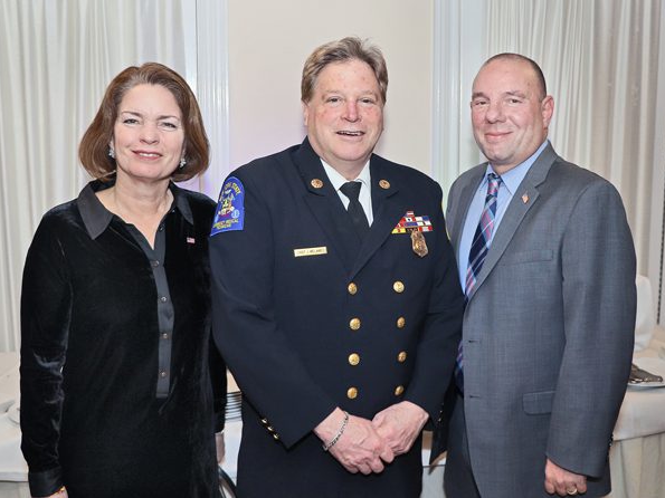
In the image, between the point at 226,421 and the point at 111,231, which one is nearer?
the point at 111,231

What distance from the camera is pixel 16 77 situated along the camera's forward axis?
323cm

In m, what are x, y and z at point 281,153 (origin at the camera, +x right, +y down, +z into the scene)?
(-0.15, -0.28, 1.91)

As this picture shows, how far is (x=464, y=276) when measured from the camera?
6.70ft

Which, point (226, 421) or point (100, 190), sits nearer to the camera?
point (100, 190)

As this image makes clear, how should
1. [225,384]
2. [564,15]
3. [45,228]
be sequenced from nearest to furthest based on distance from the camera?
[45,228]
[225,384]
[564,15]

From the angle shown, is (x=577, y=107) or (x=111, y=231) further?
(x=577, y=107)

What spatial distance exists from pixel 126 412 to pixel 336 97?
102 centimetres

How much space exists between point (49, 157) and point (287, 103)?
4.09ft

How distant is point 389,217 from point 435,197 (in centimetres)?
25

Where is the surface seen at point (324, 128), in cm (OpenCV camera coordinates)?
(-2, -33, 181)

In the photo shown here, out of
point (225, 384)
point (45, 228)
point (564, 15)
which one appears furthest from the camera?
point (564, 15)

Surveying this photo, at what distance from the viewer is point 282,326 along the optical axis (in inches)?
68.9

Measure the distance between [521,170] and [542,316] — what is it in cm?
47

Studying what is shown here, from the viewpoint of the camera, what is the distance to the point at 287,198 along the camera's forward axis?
179cm

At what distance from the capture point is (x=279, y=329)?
5.59ft

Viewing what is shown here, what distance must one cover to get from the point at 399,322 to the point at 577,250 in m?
0.51

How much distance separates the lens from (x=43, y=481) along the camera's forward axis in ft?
5.50

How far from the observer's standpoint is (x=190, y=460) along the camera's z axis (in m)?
1.83

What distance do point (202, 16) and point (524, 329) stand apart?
7.58ft

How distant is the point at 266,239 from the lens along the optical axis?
1727mm

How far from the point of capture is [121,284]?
172 centimetres

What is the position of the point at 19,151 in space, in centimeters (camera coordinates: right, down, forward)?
(-158, -49, 329)
